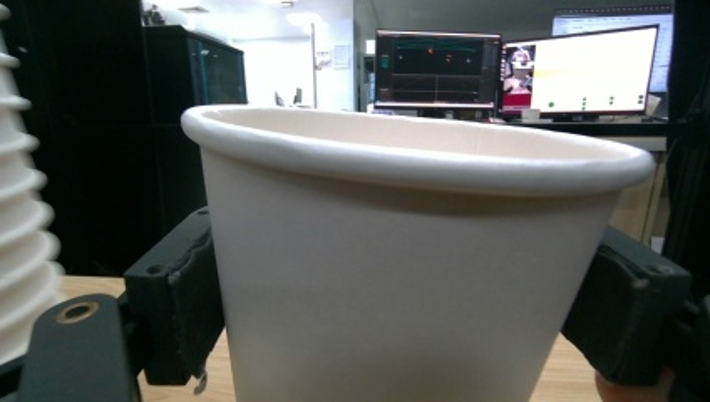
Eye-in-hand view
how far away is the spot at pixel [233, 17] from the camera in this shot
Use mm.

4505 mm

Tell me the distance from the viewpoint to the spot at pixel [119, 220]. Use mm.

1383 mm

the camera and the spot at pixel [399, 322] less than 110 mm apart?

yep

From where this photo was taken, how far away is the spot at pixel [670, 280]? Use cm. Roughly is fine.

6 cm

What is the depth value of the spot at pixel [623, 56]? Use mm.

1617 mm

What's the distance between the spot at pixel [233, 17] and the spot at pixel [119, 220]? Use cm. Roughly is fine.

396 cm

